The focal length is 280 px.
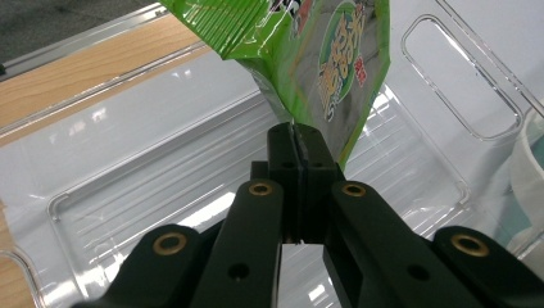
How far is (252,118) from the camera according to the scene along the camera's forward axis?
208 millimetres

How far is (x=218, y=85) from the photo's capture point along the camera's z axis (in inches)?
8.40

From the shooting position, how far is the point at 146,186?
0.187 m

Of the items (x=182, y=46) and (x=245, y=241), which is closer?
(x=245, y=241)

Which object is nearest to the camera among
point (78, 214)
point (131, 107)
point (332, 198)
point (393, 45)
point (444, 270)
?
point (444, 270)

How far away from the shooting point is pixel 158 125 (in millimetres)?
201

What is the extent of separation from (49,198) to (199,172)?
0.317 feet

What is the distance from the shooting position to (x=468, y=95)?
0.231m

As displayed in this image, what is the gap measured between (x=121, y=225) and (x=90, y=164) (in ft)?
0.156

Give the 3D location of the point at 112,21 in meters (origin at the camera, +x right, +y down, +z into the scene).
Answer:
(-0.579, -0.483, 1.002)

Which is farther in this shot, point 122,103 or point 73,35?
point 73,35

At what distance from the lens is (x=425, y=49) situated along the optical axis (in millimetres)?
241

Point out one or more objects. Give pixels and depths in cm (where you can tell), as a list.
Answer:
- ribbed tray floor (161, 193): 18.6 cm
- packet (321, 63)

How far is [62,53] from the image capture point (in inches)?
36.83

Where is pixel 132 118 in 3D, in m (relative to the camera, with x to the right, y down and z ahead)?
(-0.101, -0.026, 0.201)

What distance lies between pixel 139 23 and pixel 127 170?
102.8 cm

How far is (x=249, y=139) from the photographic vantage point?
0.203 meters

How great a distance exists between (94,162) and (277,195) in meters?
0.167
